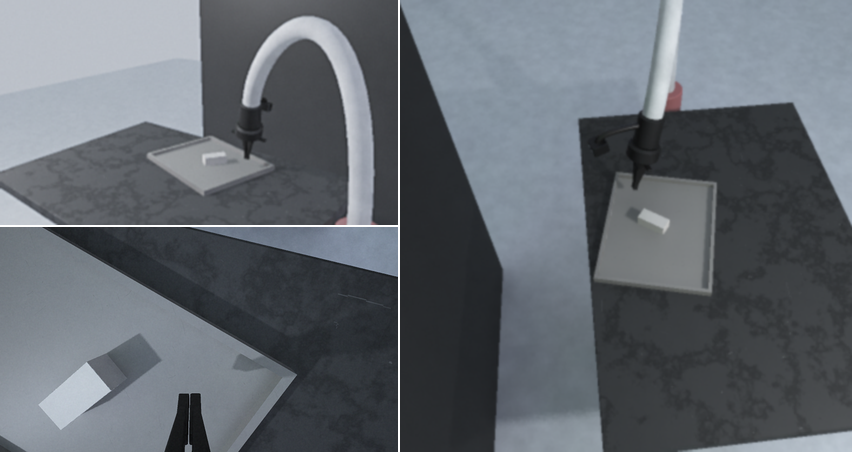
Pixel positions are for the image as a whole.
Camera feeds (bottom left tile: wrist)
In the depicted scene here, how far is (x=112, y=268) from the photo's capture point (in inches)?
5.51

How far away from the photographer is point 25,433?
0.653ft

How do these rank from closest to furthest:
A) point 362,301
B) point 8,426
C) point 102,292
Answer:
point 362,301, point 102,292, point 8,426

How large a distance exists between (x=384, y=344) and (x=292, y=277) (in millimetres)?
83

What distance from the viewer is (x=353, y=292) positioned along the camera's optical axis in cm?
13.3

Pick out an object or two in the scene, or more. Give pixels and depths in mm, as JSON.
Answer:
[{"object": "block", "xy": [82, 390], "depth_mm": 149}, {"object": "tray", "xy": [137, 336], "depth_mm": 160}]

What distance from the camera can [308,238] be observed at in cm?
76.5

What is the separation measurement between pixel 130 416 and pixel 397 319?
225 millimetres

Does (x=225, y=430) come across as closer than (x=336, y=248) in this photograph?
Yes

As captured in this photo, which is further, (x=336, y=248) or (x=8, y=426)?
(x=336, y=248)

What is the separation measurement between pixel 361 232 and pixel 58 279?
3.323 ft

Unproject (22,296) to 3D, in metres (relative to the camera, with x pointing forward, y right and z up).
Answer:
(0.168, -0.156, 0.038)

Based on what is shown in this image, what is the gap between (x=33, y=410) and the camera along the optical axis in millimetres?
192

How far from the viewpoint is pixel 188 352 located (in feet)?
0.51

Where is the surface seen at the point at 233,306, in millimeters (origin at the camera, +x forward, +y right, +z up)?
(147, 26, 26)

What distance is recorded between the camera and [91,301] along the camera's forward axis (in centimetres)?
16.0

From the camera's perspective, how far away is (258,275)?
0.14 meters

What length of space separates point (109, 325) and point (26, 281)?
83mm
